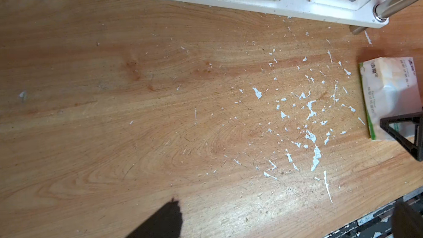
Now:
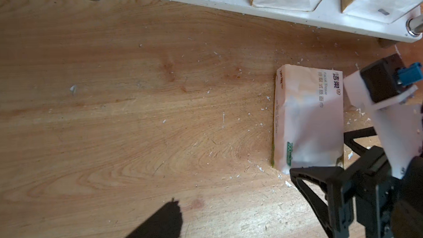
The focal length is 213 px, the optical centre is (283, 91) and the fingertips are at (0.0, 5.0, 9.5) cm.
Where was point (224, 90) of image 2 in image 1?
[195, 86]
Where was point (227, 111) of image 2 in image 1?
[199, 107]
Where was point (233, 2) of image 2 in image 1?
out of view
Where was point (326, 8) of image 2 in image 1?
out of view
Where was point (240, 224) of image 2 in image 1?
[219, 218]
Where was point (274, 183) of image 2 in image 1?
[253, 174]
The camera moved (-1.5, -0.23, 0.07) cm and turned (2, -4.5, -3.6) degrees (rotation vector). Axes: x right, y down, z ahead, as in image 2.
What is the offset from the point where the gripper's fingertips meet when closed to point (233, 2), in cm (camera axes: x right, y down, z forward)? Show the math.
Match in image 1: out of view, so can't triangulate
Depth by eye ≈ 26.1 cm
Right of the camera ≈ -6.1 cm
Down from the camera ≈ -10.3 cm
From the fingertips = (right, down, depth) - fingertips = (-6.1, -10.3, 26.1) - (0.0, 5.0, 9.5) = (-6.1, -15.3, 16.6) cm
If I closed now, would that point be between the fingertips? no
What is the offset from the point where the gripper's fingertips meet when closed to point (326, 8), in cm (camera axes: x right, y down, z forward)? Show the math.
Match in image 1: out of view, so can't triangulate
Depth by eye ≈ 30.2 cm
Right of the camera ≈ 6.1 cm
Down from the camera ≈ -11.1 cm
From the fingertips = (right, down, depth) - fingertips = (6.1, -11.1, 30.2) - (0.0, 5.0, 9.5) = (6.1, -16.1, 20.7) cm
If I closed now, would that point be between the fingertips? no
